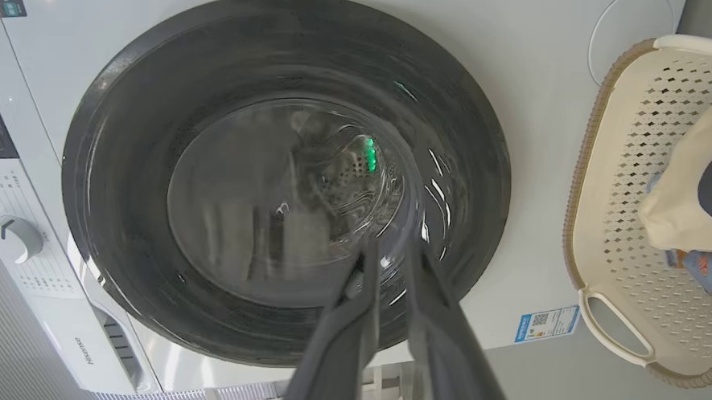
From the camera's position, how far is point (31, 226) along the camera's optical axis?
1.392 feet

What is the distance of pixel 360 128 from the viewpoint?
0.456 meters

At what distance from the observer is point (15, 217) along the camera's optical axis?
1.368ft

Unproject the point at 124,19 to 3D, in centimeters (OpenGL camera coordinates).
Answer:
(-19.6, 15.3, -33.6)

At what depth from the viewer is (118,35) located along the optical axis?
34.2 cm

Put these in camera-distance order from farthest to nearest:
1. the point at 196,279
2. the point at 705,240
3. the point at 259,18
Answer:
the point at 196,279, the point at 705,240, the point at 259,18

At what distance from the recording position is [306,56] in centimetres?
33.9

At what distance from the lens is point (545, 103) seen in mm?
423

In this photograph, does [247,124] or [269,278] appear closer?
[247,124]

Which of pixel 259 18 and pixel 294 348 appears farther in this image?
pixel 294 348

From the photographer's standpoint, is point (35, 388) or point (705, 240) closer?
point (705, 240)

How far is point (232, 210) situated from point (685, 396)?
597 mm

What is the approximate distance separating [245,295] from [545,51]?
17.66 inches

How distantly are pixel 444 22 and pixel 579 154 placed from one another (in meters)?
0.210

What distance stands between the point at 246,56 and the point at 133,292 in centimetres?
28.9

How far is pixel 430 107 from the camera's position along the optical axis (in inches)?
14.63

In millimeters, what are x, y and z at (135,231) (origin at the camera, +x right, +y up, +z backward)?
(-224, -32, -416)

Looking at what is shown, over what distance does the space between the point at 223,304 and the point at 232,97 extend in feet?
0.880

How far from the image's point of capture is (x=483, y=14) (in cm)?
36.7

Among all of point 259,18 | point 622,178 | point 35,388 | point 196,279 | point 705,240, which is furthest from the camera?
point 35,388

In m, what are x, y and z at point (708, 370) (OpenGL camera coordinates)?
(0.276, -0.135, -0.294)

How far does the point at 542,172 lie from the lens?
470 mm

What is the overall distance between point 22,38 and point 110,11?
77 mm
